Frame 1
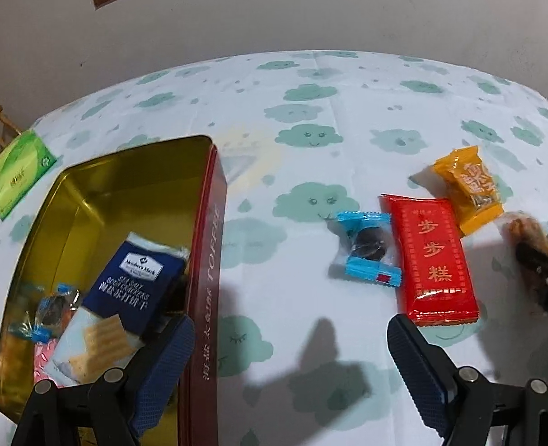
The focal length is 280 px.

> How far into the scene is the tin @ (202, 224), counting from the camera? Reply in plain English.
Somewhere near 167 millimetres.
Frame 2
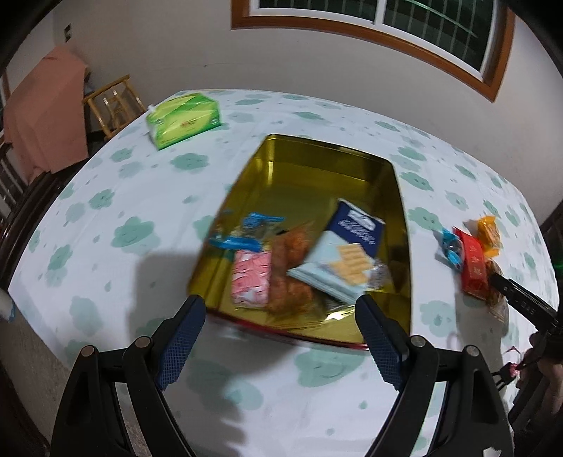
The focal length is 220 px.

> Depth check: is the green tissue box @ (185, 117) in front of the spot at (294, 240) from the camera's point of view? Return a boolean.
false
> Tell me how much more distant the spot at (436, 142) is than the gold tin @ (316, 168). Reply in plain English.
The spot at (436, 142) sits 137 millimetres further back.
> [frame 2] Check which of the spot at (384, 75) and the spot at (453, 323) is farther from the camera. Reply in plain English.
The spot at (384, 75), it's more distant.
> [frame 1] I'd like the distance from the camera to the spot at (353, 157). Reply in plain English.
Somewhere near 256 millimetres.
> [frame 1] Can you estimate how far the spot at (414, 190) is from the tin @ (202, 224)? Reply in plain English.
The distance is about 182 millimetres.
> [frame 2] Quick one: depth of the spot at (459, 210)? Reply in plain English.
The depth is 289 millimetres.
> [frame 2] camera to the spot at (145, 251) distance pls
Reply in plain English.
The spot at (145, 251) sits about 217 millimetres away.
